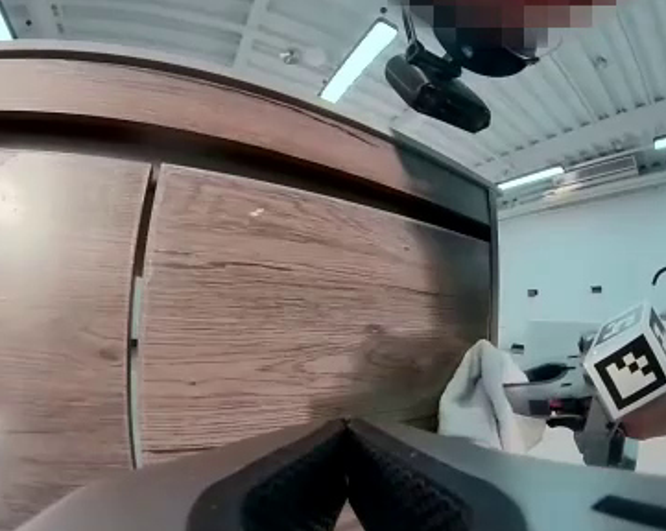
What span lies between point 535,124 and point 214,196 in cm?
438.1

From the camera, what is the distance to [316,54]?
85.56 inches

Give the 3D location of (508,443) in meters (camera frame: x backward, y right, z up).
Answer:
(-0.211, 0.171, -0.173)

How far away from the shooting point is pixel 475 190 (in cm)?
35.6

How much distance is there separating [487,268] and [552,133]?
4.413m

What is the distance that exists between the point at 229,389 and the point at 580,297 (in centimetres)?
587.8

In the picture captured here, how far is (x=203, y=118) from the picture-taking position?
0.670ft

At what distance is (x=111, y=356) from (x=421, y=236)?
307 mm

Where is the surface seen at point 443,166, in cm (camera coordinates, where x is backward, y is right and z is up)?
(-33.0, 13.9, 12.7)

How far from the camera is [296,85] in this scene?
9.657ft

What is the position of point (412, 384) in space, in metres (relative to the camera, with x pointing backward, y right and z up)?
(-0.278, 0.086, -0.129)

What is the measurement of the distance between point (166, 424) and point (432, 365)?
26.8 centimetres

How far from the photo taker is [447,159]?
33.1 centimetres

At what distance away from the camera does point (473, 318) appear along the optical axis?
1.088 ft

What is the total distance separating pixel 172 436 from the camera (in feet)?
0.563

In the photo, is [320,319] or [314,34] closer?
[320,319]

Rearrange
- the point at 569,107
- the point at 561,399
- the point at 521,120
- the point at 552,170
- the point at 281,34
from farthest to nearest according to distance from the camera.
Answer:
the point at 552,170, the point at 521,120, the point at 569,107, the point at 281,34, the point at 561,399

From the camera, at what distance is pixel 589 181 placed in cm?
357.8

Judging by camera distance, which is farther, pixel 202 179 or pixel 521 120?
pixel 521 120

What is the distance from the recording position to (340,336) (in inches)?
9.68

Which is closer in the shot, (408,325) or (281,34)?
(408,325)

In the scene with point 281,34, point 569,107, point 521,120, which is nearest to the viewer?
point 281,34

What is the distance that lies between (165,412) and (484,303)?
1.238 feet
